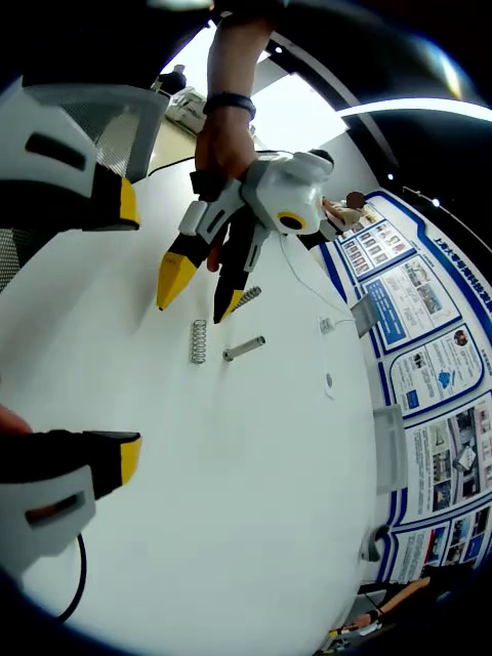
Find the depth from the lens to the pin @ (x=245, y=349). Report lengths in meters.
Roughly 0.25 m.
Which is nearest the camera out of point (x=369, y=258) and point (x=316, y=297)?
Point (x=316, y=297), it seems.
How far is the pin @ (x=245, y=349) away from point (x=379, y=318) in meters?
Just about 2.58 m.
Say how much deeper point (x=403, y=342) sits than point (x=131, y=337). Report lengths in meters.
Close to 1.63 m.
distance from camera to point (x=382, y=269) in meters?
About 2.44 m from the camera.
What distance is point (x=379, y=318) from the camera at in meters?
It's about 2.19 m away.
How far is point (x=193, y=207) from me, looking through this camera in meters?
Its depth is about 0.15 m.
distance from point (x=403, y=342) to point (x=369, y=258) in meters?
roughly 1.54 m
